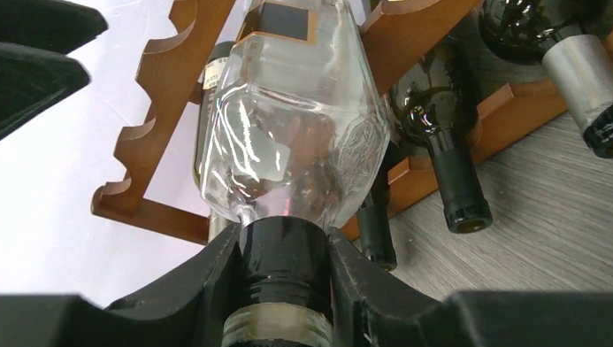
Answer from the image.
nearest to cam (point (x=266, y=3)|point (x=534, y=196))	point (x=266, y=3)
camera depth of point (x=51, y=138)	552 mm
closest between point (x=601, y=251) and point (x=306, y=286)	point (x=306, y=286)
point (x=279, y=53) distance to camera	150 mm
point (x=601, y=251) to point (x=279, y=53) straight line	211 mm
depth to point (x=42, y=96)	180 mm
